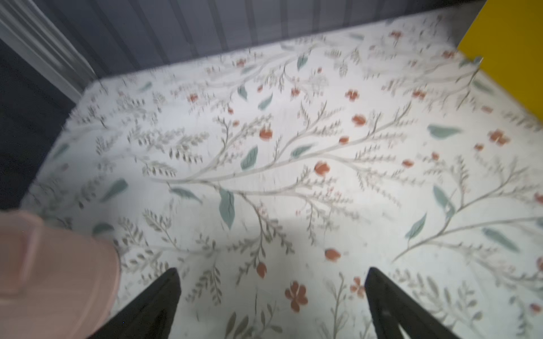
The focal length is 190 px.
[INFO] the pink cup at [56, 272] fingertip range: 13.2cm.
